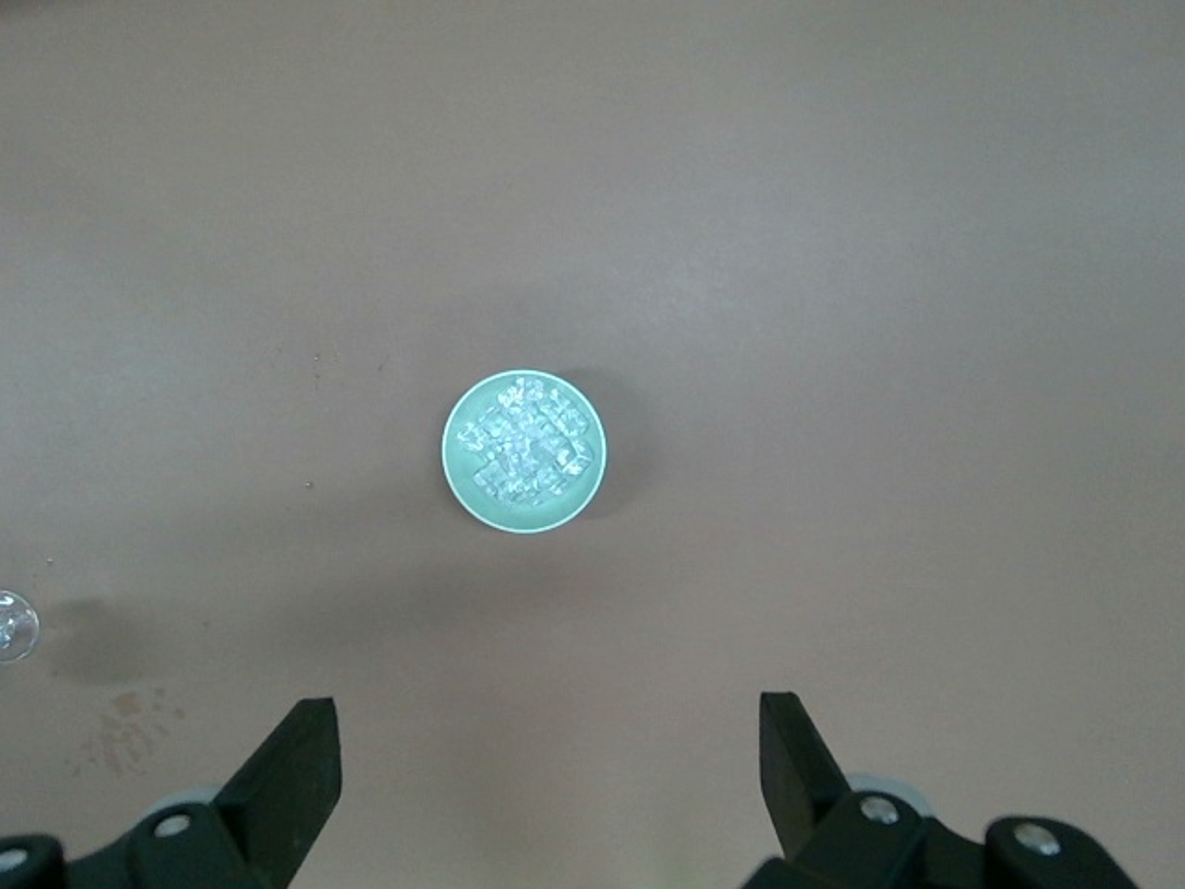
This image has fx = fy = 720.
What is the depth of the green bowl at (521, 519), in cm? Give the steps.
True size: about 13.5 cm
Edge pixels: (443, 451), (606, 451)
Size in the image = 606 - 443 = 163 px
Distance from the camera = focal length * true size / size in the image = 720 * 13.5 / 163 = 59.6 cm
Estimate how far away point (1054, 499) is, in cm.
63.8
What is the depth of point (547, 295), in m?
0.621
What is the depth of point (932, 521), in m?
0.641
